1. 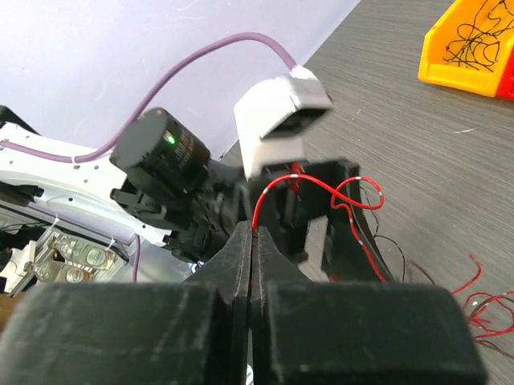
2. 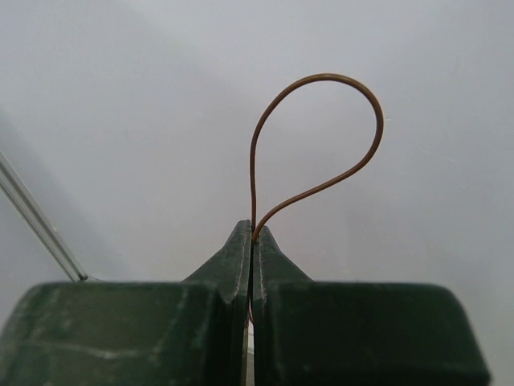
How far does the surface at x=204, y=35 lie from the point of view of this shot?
28.0 cm.
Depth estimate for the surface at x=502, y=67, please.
20.0 cm.
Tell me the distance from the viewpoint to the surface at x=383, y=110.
24.8 cm.
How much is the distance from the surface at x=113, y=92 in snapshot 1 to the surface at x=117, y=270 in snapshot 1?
48.7 cm.
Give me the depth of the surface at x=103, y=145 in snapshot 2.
44.1 cm.
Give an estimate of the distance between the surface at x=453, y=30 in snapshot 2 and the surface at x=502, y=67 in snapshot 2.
3.9 cm.
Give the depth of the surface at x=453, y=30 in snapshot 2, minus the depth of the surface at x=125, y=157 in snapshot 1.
-3.6 cm.
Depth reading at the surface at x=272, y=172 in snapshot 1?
22.4 cm.
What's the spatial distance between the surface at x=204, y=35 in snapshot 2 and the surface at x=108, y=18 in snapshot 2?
11.5 cm.
